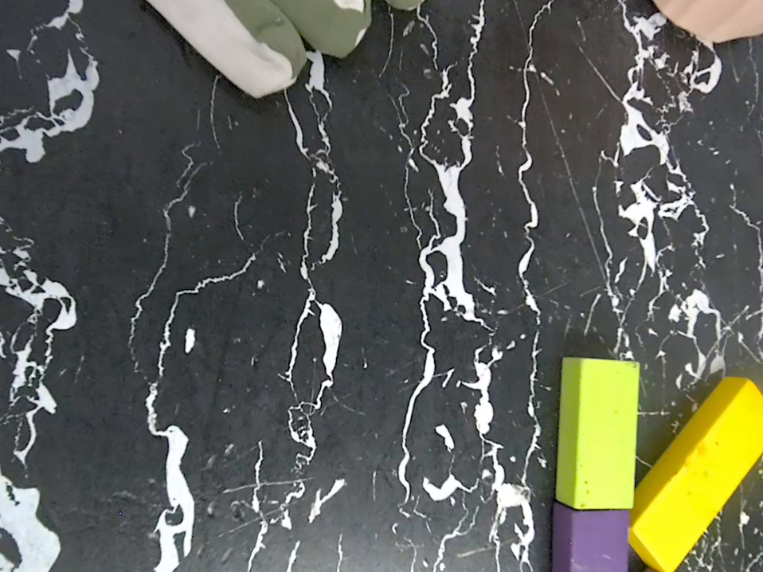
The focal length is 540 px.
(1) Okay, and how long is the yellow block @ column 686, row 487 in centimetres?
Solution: 9.3 cm.
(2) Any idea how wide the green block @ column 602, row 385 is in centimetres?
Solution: 3.4 cm.
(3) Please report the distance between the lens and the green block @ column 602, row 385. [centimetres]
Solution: 23.2 cm.
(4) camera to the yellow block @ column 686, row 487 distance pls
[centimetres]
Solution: 24.2 cm.
